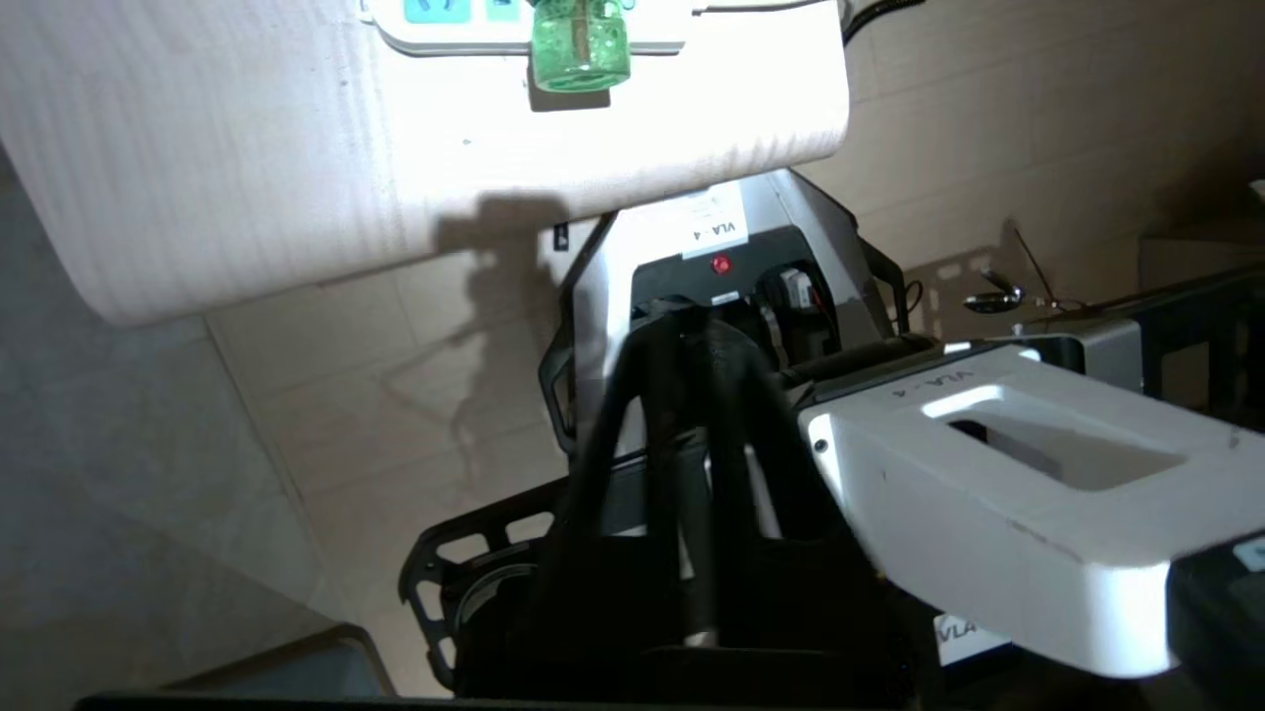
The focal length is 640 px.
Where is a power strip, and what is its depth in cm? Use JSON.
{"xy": [471, 33], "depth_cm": 33.1}
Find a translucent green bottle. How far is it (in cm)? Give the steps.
Location: (581, 62)
Edge pixels: (532, 46), (629, 46)
Size in pixels = 629 − 532 = 97 px
Real size ≈ 4.4 cm
Distance = focal length × real size ÷ size in pixels = 640 × 4.4 ÷ 97 = 29.0 cm
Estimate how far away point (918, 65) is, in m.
1.135
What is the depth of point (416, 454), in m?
1.208
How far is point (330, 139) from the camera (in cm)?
35.4
